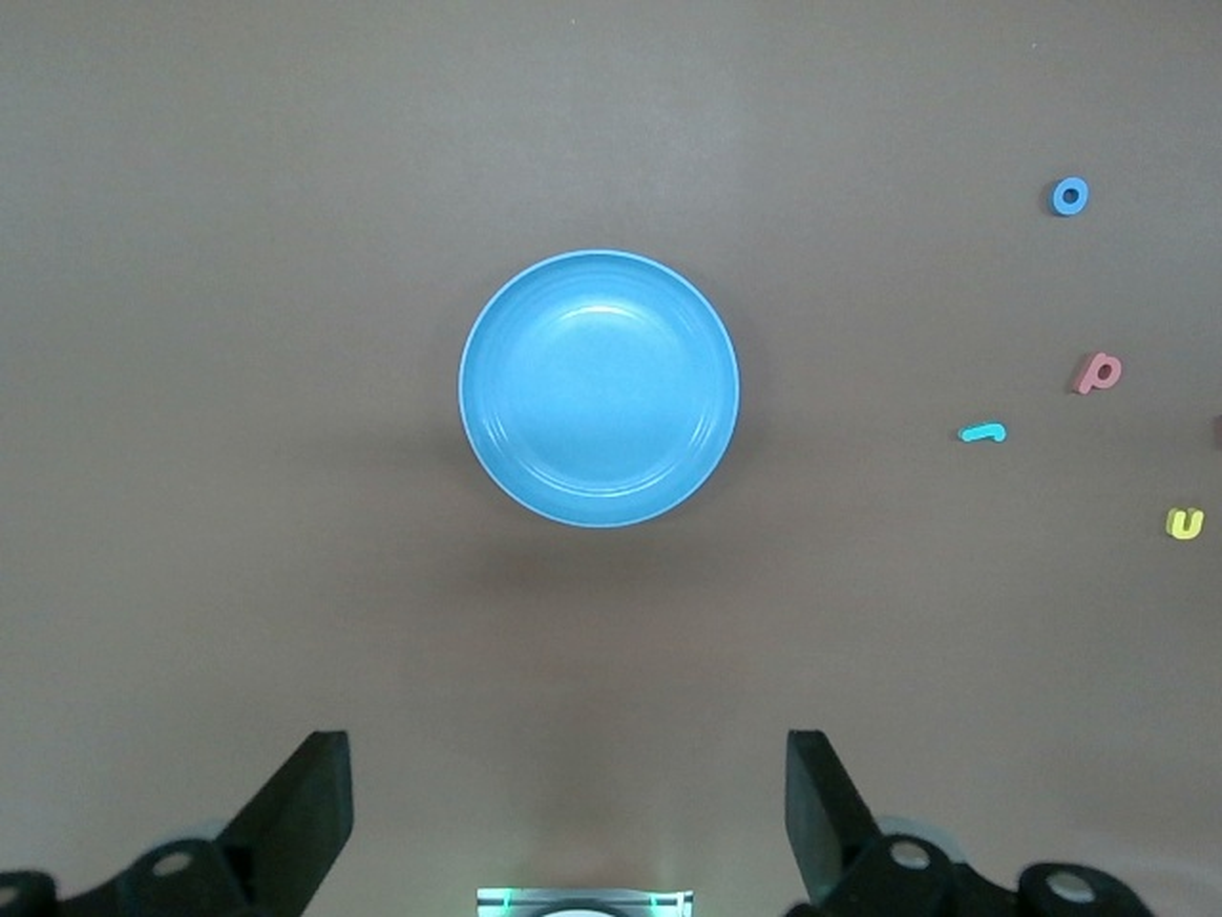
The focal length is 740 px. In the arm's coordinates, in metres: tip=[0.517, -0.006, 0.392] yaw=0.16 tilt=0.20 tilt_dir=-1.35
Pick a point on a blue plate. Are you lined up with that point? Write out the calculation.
Blue plate: at (600, 371)
Where the gripper would land: (595, 398)
Gap right in the picture ≈ 0.004 m
Gap up in the picture ≈ 0.019 m
Picture right, in the arm's axes = (cos(yaw), sin(yaw)) = (cos(0.16), sin(0.16)) = (0.987, 0.159)
Picture up, in the arm's axes = (-sin(yaw), cos(yaw)) = (-0.159, 0.987)
Move = gap right * picture right + gap up * picture up = 0.004 * (0.987, 0.159) + 0.019 * (-0.159, 0.987) = (0.001, 0.019) m
New position = tip + move = (0.517, -0.006) + (0.001, 0.019) = (0.518, 0.013) m
Length of the move = sqrt(0.001^2 + 0.019^2) = 0.019 m
Lined up (within 0.02 m)? 0.019 < 0.02, so yes
